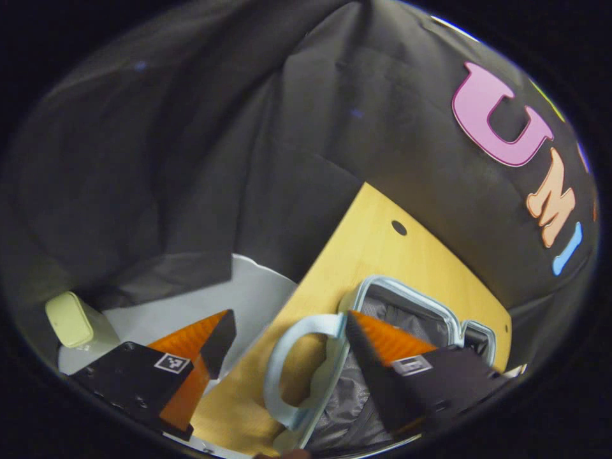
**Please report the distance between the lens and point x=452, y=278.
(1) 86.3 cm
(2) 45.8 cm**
(2)

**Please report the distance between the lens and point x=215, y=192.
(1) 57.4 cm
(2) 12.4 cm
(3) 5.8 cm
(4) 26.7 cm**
(1)

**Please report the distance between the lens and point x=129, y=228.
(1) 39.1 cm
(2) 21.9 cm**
(1)

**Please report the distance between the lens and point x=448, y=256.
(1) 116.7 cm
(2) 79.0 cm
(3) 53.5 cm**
(3)

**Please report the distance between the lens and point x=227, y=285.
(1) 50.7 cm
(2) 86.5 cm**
(2)

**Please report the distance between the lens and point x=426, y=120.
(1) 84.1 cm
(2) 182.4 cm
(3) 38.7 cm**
(3)

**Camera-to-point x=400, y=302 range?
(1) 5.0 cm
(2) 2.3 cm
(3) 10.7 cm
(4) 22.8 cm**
(4)

